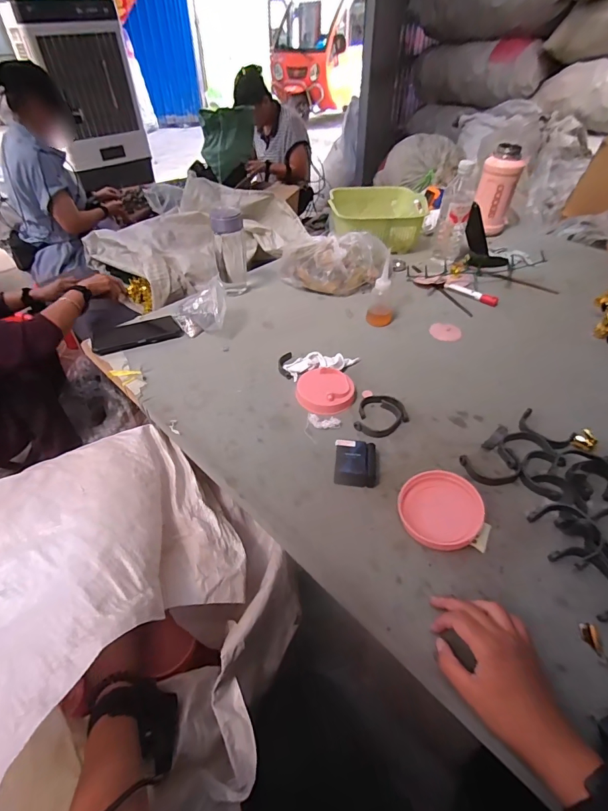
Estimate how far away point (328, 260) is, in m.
0.891
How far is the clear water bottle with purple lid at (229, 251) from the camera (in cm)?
88.2
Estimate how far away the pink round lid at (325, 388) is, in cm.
67.4
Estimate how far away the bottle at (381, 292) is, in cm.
81.9
